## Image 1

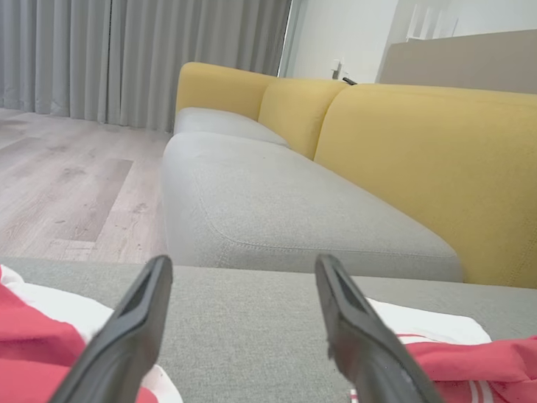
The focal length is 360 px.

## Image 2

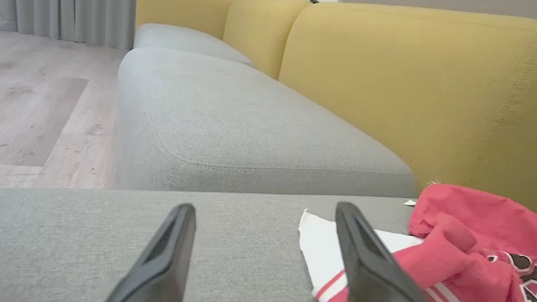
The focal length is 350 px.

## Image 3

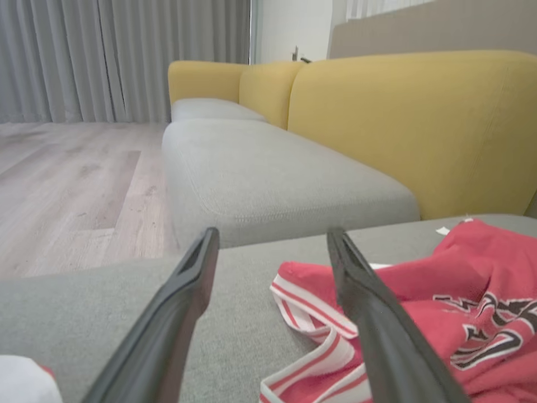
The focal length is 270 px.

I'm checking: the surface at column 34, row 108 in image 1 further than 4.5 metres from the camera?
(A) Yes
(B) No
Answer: B
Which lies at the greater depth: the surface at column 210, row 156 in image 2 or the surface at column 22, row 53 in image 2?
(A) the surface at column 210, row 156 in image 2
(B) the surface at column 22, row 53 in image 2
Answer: B
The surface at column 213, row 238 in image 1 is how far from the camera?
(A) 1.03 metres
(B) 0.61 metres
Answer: B
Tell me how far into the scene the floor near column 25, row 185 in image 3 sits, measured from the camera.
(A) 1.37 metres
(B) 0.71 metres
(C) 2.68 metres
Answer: A
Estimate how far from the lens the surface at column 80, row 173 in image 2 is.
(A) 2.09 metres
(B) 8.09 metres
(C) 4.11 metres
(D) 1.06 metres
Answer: D
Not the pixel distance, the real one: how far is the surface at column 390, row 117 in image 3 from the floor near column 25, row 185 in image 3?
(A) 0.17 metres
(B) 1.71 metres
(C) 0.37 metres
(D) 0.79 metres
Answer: B
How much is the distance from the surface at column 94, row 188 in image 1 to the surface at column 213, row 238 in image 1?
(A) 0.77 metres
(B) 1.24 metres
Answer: B
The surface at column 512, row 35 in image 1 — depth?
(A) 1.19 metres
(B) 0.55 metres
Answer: A
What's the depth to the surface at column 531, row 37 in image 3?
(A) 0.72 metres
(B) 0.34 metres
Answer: A
